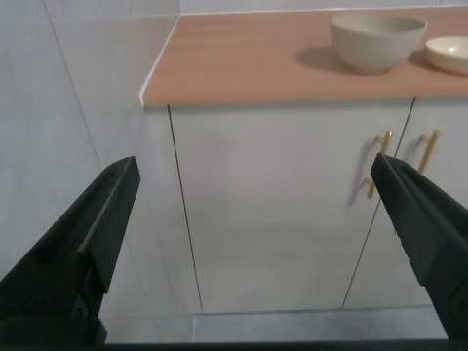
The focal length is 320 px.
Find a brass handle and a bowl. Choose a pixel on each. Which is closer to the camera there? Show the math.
Brass handle: pixel (431, 137), depth: about 51.6 cm
Bowl: pixel (376, 39), depth: about 44.1 cm
Depths: 44.1 < 51.6
Closer: bowl
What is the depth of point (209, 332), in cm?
90.5
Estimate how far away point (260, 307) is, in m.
0.850
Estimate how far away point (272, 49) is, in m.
0.614
